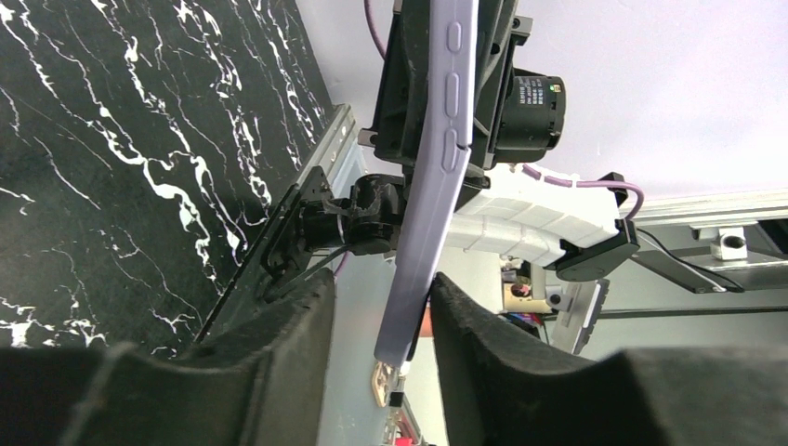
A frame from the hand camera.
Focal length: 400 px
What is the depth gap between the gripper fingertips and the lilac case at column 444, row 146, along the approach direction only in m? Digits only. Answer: 0.009
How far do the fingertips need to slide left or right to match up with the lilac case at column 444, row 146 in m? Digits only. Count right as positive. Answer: +0.019
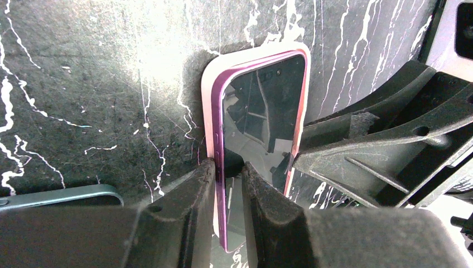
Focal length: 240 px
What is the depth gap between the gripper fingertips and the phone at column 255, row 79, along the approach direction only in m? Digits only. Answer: 0.019
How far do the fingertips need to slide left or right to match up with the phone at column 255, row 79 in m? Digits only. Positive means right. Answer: +0.014
